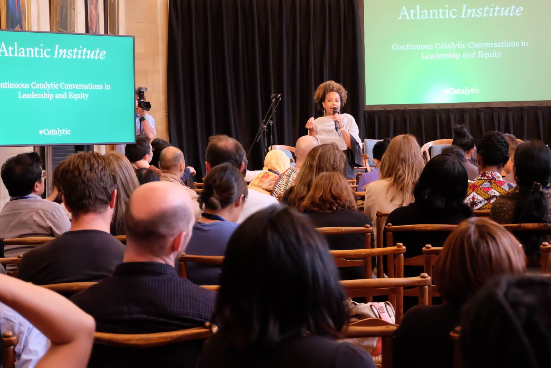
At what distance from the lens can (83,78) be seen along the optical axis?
228 inches

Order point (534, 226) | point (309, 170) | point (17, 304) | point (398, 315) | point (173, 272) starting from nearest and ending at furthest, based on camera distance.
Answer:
point (17, 304)
point (173, 272)
point (398, 315)
point (534, 226)
point (309, 170)

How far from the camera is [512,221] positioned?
3.47 m

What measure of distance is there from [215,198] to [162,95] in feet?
24.0

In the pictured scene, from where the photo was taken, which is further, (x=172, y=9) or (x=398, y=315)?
(x=172, y=9)

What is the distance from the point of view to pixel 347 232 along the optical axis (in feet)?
9.92

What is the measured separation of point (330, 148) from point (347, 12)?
21.3ft

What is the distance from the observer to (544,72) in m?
10.1

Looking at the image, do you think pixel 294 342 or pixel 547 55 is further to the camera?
pixel 547 55

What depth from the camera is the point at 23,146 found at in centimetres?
572

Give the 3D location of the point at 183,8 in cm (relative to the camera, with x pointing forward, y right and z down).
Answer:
(1005, -134, -255)

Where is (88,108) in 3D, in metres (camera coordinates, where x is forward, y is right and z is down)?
(5.84, -1.59, -0.64)

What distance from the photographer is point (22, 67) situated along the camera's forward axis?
5348 mm

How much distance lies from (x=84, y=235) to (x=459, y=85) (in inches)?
339

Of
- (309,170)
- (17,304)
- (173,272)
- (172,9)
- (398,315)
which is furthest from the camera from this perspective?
(172,9)

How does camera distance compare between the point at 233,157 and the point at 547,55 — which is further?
the point at 547,55

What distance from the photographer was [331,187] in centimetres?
351

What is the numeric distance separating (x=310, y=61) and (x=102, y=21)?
10.2 feet

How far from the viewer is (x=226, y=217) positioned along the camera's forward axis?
10.1ft

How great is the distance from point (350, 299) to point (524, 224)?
0.91m

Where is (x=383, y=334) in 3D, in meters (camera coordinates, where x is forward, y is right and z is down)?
(1.59, 0.25, 0.35)

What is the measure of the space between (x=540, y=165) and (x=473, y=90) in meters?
7.02

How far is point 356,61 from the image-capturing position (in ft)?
33.5
